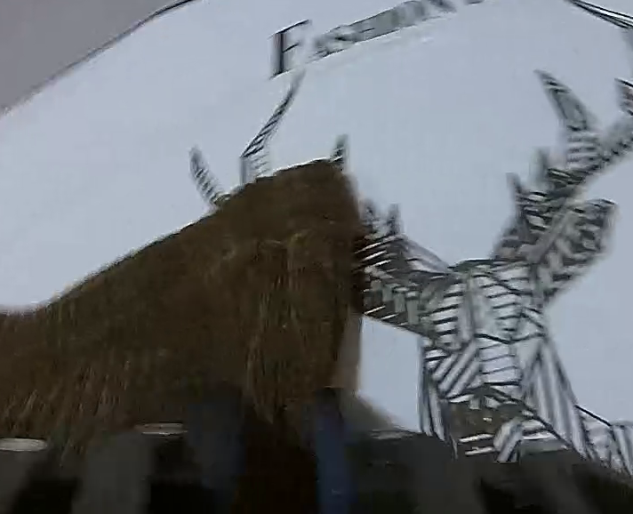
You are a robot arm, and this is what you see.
Check: the spot at x=508, y=421 nearer than 3 inches to camera?
No
How far would I have to move to get from the spot at x=608, y=186 to the spot at x=179, y=204 in a straight line? Use a full sentence.
The Euclidean distance from the spot at x=608, y=186 to the spot at x=179, y=204 measures 6 inches.
Can you see whether the spot at x=323, y=382 or the spot at x=179, y=204 is farther from the camera? Use a full sentence.
Of the spot at x=323, y=382 and the spot at x=179, y=204, the one farther from the camera is the spot at x=179, y=204.
Can you see whether the spot at x=270, y=188 or the spot at x=588, y=365 is farther from the camera? Use a full sentence.
In this photo, of the spot at x=270, y=188 and the spot at x=588, y=365, the more distant one is the spot at x=270, y=188.
